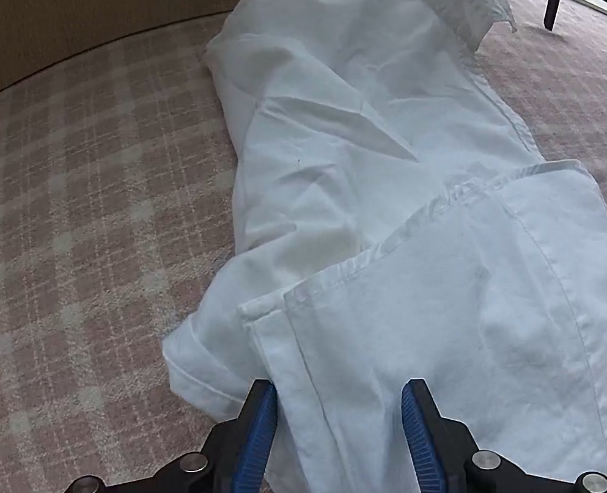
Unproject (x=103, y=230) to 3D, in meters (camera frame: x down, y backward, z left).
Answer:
(-0.011, -0.178, 0.105)

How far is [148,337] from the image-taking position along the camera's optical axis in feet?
0.52

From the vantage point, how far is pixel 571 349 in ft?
0.46

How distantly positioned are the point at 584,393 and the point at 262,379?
0.498 feet

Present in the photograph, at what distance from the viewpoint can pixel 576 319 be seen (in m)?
0.14

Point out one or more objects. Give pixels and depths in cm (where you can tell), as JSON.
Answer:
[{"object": "pink plaid cover", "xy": [10, 242]}, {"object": "white button shirt", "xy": [377, 170], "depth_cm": 17.4}]

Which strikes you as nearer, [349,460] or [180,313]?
[349,460]

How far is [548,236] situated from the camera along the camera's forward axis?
16.6 centimetres

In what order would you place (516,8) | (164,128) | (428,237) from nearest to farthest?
(428,237)
(164,128)
(516,8)

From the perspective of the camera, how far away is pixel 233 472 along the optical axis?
7.2 cm

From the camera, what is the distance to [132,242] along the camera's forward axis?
6.97 inches

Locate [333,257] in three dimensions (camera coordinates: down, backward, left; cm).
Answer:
(0.4, -14.1, -1.1)

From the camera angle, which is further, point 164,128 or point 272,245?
point 164,128

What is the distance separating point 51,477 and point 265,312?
137 mm

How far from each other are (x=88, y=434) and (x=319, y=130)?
0.582ft

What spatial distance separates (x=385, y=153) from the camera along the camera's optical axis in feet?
0.59

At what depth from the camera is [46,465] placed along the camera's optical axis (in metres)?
0.12

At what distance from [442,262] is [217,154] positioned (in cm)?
13.3
